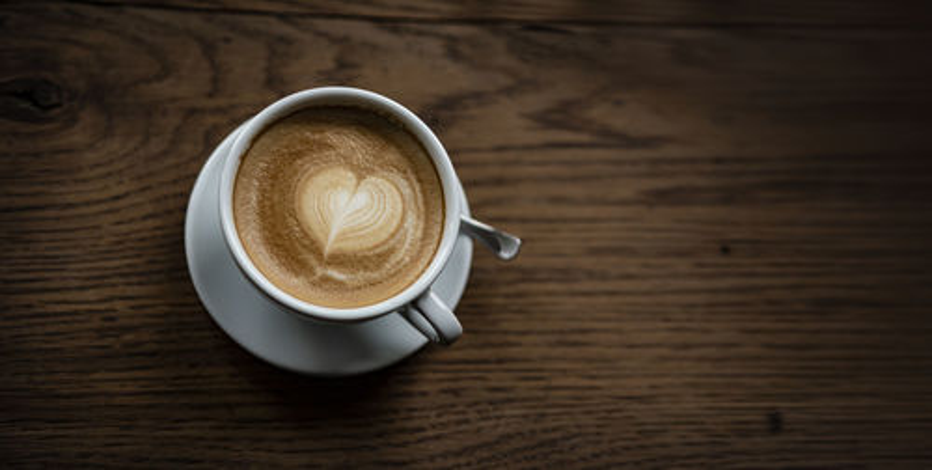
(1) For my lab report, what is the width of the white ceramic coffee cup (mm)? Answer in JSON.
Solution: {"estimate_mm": 101}
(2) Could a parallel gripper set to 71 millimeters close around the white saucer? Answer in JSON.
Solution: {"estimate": false}
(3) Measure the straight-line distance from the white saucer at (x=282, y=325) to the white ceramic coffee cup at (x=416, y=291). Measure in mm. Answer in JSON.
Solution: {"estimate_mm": 73}
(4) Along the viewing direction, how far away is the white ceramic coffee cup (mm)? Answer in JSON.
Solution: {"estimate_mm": 373}
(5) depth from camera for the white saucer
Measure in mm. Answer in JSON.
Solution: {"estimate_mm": 403}
